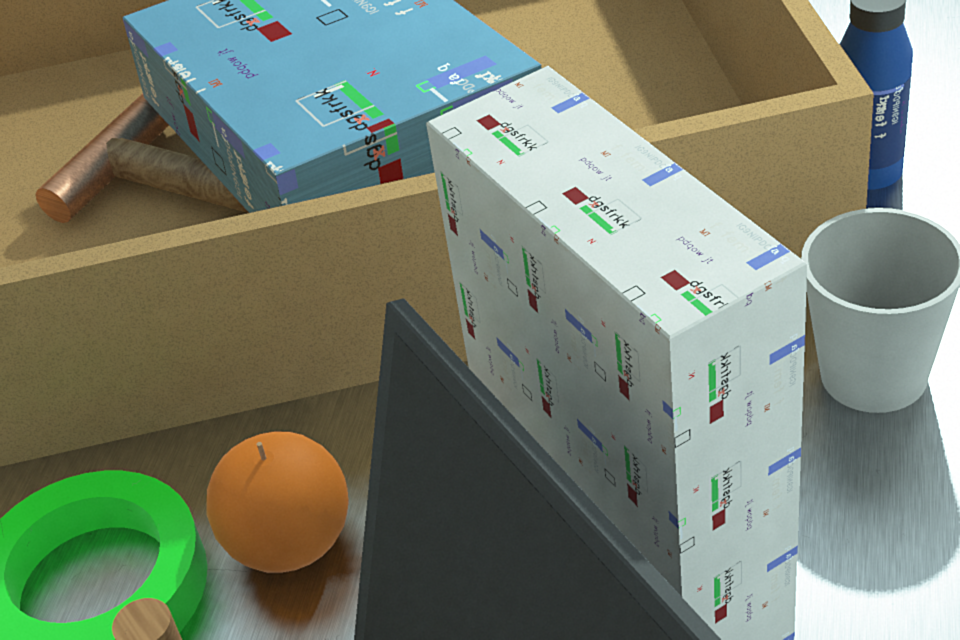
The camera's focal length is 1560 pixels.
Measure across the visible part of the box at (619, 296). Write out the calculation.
Actual size ≈ 20.5 cm
Endpoints: (448, 112), (799, 489)
Apparent size = sqrt((799 - 448)^2 + (489 - 112)^2) = 515 px
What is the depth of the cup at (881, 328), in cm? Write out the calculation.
Actual size ≈ 10.3 cm
Endpoints: (881, 208), (881, 412)
Apparent size = 412 - 208 = 204 px
Depth = focal length * actual size / apparent size = 1560 * 10.3 / 204 = 78.8 cm
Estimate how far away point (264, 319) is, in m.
0.803
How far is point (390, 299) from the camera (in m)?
0.811
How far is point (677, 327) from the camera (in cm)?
52.3
